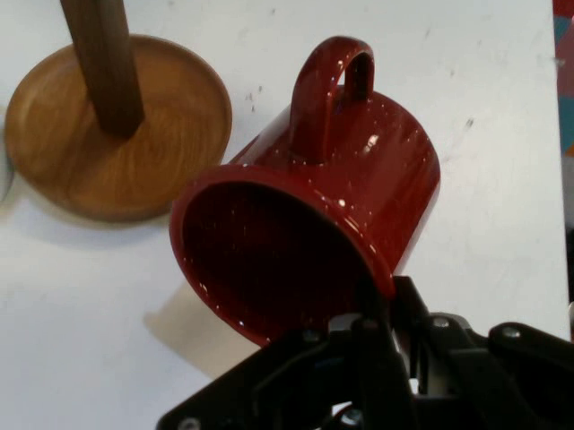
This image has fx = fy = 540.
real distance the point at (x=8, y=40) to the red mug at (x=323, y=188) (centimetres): 35
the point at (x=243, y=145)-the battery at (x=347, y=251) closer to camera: not in this picture
